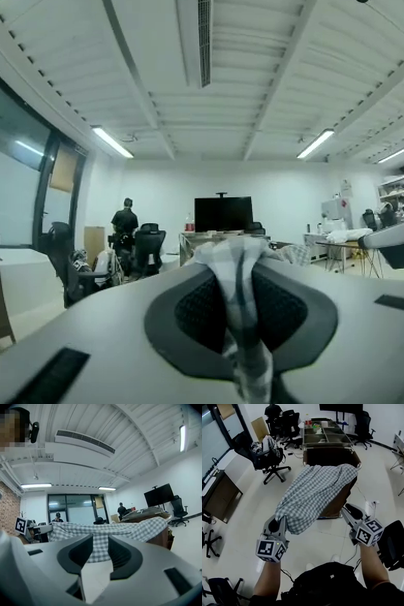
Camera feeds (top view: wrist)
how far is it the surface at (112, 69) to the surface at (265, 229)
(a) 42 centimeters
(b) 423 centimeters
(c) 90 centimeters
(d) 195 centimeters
b
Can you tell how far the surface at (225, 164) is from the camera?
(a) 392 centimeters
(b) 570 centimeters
a
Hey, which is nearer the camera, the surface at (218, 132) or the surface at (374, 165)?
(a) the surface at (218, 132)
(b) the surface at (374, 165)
a
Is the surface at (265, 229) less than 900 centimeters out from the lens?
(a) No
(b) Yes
b
